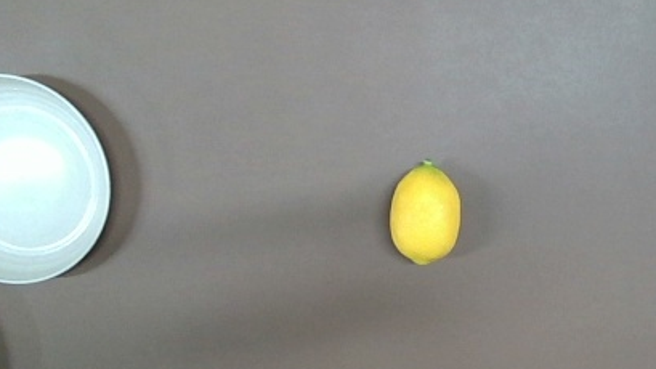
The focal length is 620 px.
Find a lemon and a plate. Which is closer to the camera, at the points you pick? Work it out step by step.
Lemon: at (425, 198), depth ≈ 53.1 cm
Plate: at (5, 164), depth ≈ 58.5 cm
Comparison: 53.1 < 58.5
Answer: lemon
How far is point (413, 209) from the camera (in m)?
0.534
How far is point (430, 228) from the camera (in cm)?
53.4
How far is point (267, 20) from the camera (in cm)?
56.4
